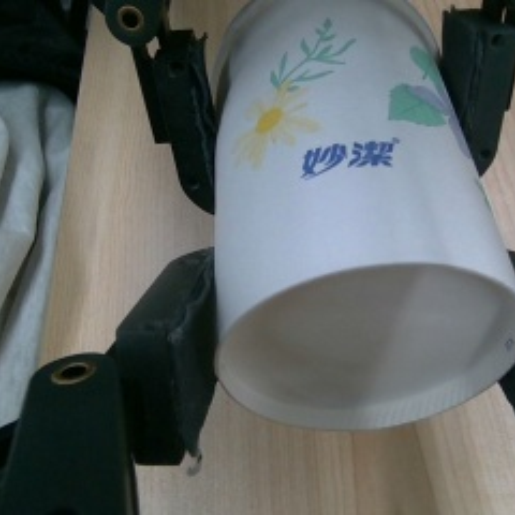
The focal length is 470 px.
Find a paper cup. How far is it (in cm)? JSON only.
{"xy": [374, 314], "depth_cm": 6.9}
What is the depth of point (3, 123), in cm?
21.9
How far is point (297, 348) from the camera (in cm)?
7.4
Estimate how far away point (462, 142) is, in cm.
8.3
